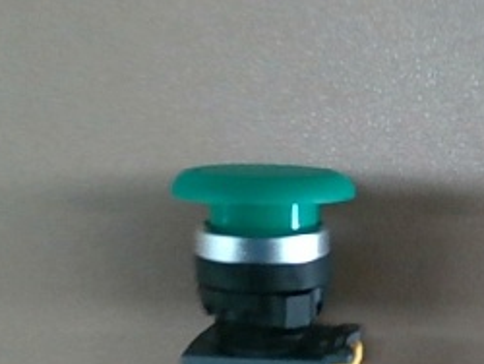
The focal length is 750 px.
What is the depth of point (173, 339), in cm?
19.3
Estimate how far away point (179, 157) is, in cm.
18.5
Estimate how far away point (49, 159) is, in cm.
18.8
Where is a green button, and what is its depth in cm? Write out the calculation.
Pixel: (258, 200)
Opposite edges: (186, 200), (347, 200)
Apparent span = 347 - 186 = 161 px
Actual span ≈ 3.5 cm
Distance from the camera = focal length · actual span / apparent span = 750 · 3.5 / 161 = 16.3 cm
